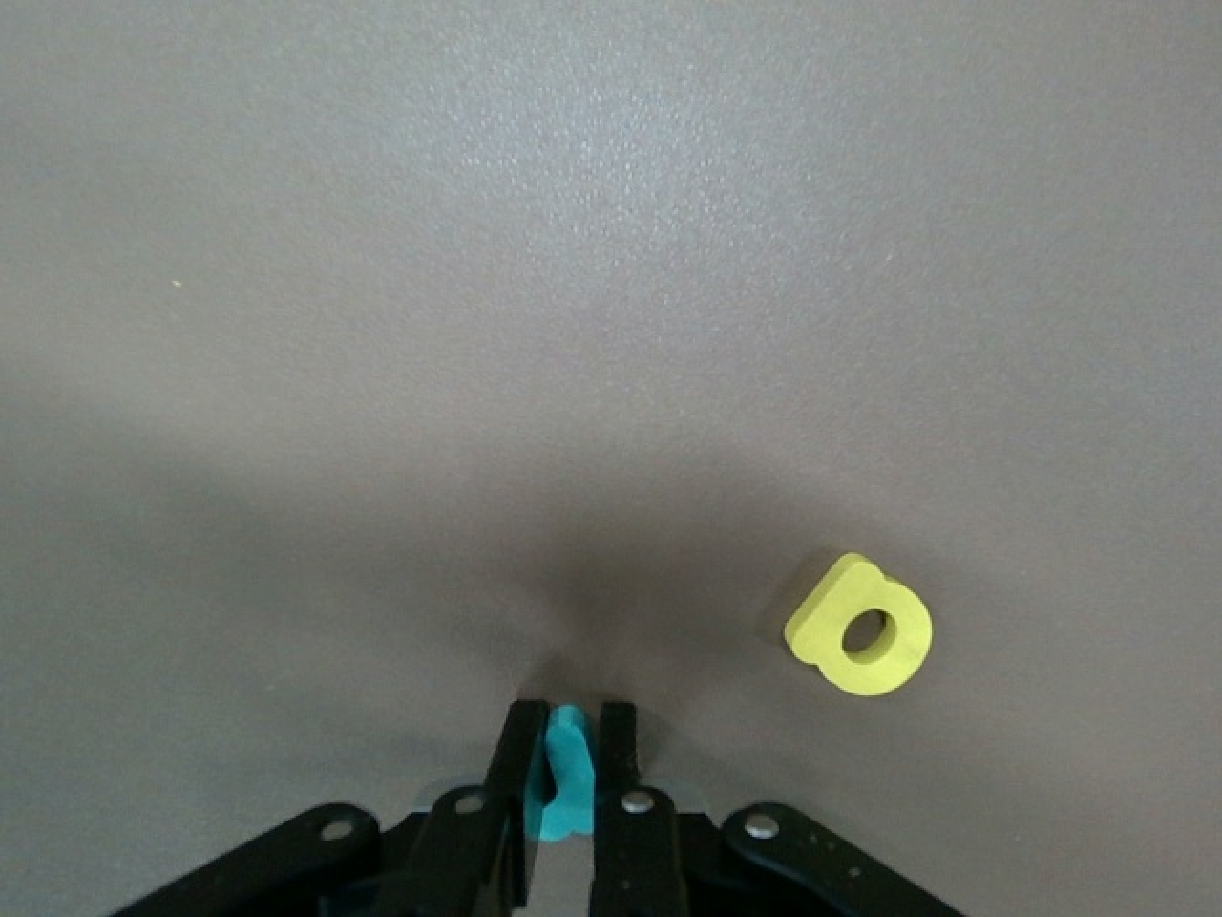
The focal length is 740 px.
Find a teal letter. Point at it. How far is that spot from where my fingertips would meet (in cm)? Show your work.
Where the fingertips would meet: at (570, 746), depth ≈ 16.4 cm
Teal letter: at (562, 774), depth ≈ 14.6 cm
Forward = object depth - fingertip depth = 14.6 - 16.4 = -1.8 cm
Right of the fingertips ≈ 0.0 cm
Down from the fingertips ≈ -0.1 cm
Straight-line distance = √(forward² + right² + down²) = √((-1.8)² + 0.0² + (-0.1)²) = 1.8 cm
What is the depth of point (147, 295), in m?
0.14
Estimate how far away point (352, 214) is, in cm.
13.8
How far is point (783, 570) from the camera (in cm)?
15.0
